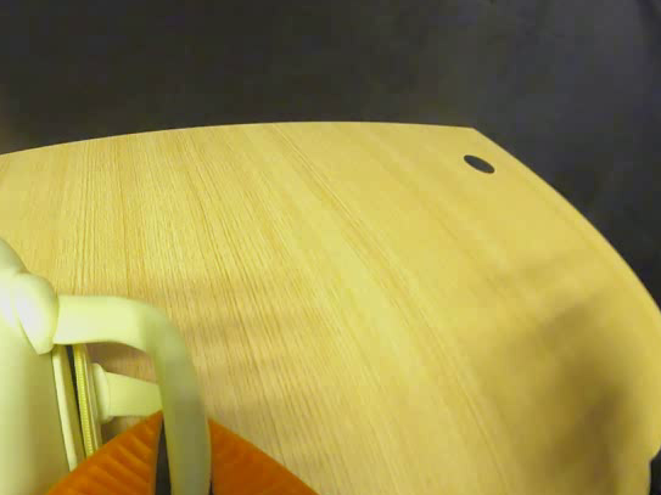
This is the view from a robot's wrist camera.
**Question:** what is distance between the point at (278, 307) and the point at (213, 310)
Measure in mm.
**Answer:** ~57 millimetres

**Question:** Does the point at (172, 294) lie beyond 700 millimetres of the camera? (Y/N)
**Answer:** N

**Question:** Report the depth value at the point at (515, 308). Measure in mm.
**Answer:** ~421 millimetres

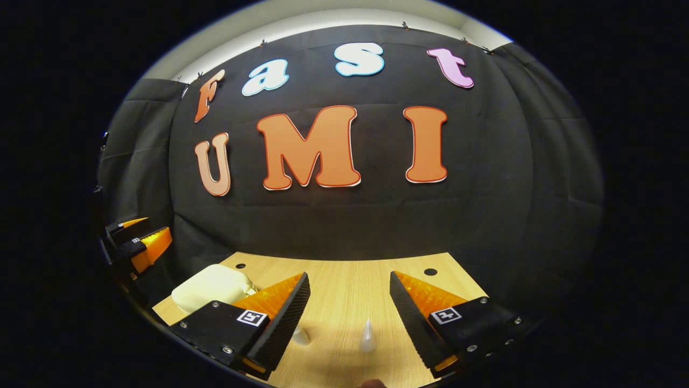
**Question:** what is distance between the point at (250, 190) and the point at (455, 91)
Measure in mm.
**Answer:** ~906 millimetres

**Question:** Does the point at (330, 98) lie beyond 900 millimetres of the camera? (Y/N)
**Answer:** N

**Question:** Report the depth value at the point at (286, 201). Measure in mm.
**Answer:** ~609 millimetres

